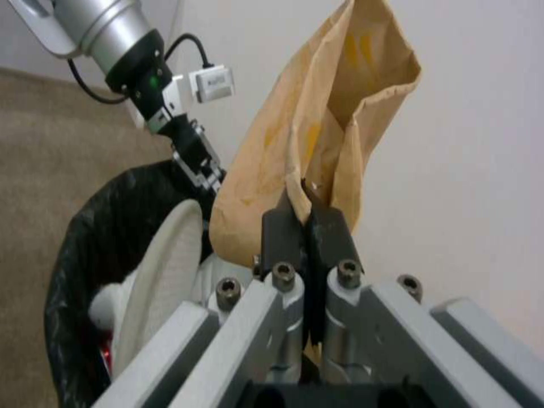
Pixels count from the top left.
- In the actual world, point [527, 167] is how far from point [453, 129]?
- 114 millimeters or so.
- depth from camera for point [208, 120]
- It's about 921 millimeters away.
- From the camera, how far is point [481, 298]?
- That's 484 millimeters.
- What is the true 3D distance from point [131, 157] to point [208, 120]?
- About 263 millimeters, straight-line.
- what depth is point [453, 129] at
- It's about 496 millimeters away.
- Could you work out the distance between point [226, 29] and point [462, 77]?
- ~641 millimeters
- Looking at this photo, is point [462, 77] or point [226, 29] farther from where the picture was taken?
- The farther one is point [226, 29].
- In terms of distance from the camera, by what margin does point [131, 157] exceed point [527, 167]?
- Roughly 459 millimeters farther from the camera.
